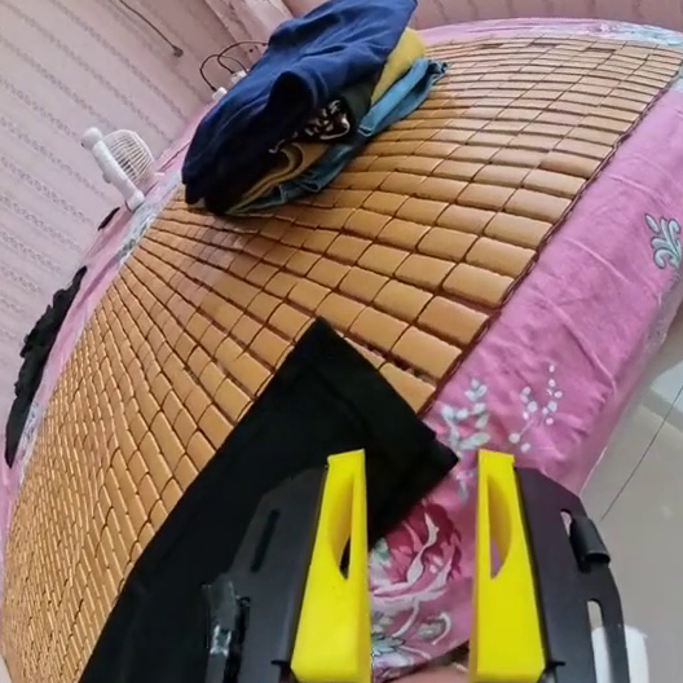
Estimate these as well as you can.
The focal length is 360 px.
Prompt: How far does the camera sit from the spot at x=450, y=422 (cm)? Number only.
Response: 22.6

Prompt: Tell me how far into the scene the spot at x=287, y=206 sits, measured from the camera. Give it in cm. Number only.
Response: 50.6

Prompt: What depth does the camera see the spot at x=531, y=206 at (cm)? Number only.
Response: 27.4

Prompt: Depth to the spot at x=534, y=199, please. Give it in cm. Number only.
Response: 27.6

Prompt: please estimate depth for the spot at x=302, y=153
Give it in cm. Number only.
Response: 41.7

